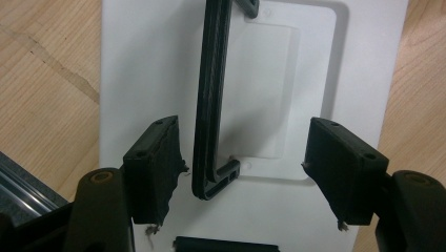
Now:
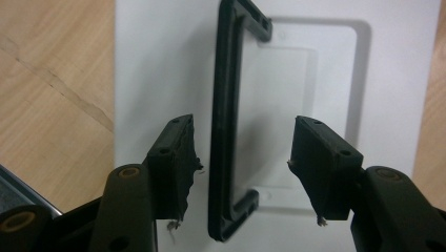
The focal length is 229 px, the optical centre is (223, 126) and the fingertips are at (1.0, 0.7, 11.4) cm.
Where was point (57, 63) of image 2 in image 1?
[38, 28]
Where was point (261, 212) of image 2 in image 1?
[242, 181]
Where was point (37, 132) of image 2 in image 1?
[15, 100]
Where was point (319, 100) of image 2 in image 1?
[299, 77]
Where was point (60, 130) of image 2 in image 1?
[41, 99]
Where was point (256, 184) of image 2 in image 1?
[237, 154]
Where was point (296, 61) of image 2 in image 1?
[279, 37]
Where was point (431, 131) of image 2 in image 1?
[396, 112]
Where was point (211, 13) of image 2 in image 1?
out of view
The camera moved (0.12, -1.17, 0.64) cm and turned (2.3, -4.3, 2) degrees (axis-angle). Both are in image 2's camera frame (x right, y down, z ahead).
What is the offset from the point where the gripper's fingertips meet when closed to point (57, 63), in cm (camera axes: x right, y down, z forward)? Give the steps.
In image 1: (38, 28)
Lens distortion: small
Corrected for the turn = (38, 28) rotated by (-2.3, 4.3, -2) degrees = (64, 49)
Shift in y = 49 − 63 = -14 px
Pixels from centre = 49 − 126 = -77 px
Depth = (focal length × move down − pixels from centre × move ahead) / shift = (229 × (-1.17) − (-77) × 0.64) / (-14) = (-267.93 − (-49.28)) / (-14) = -218.65 / (-14) = 15.6 cm
Right of the camera = (x − centre x) × depth / focal length = (57 − 223) × 15.6 / 229 = -11.3 cm
Down from the camera = (y − centre y) × depth / focal length = (63 − 126) × 15.6 / 229 = -4.3 cm
From the fingertips = (right, down, depth) − fingertips = (-11.3, -4.3, 15.6) − (1.0, 0.7, 11.4) = (-12.3, -5.0, 4.2) cm
Between the fingers? no
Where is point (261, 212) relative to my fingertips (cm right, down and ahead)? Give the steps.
In image 1: (242, 181)
Lens distortion: small
Corrected for the turn = (242, 181) rotated by (-2.3, 4.3, -2) degrees = (262, 190)
Shift in y = 190 − 212 = -22 px
Pixels from centre = 190 − 126 = 64 px
Depth = (focal length × move down − pixels from centre × move ahead) / shift = (229 × (-1.17) − 64 × 0.64) / (-22) = (-267.93 − 40.96) / (-22) = -308.89 / (-22) = 14.0 cm
Right of the camera = (x − centre x) × depth / focal length = (261 − 223) × 14.0 / 229 = 2.3 cm
Down from the camera = (y − centre y) × depth / focal length = (212 − 126) × 14.0 / 229 = 5.3 cm
From the fingertips = (right, down, depth) − fingertips = (2.3, 5.3, 14.0) − (1.0, 0.7, 11.4) = (1.3, 4.6, 2.6) cm
Between the fingers? no
